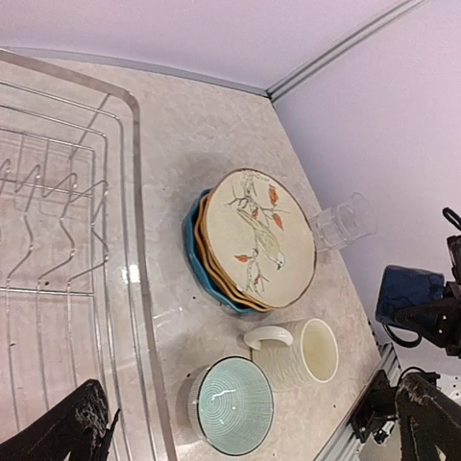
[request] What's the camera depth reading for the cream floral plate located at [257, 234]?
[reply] About 47.3 centimetres.
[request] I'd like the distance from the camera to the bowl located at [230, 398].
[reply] About 37.6 centimetres.
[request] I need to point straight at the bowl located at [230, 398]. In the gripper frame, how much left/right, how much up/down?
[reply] 2.0 centimetres to the left and 25.9 centimetres down.
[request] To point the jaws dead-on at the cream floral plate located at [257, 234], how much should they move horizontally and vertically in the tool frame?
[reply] 1.6 centimetres to the right and 12.5 centimetres down.
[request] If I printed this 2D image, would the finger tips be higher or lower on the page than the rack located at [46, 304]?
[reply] Lower.
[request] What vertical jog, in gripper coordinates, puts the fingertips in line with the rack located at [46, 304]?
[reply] 10.3 centimetres down.
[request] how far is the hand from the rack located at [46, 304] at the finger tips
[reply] About 27.5 centimetres.
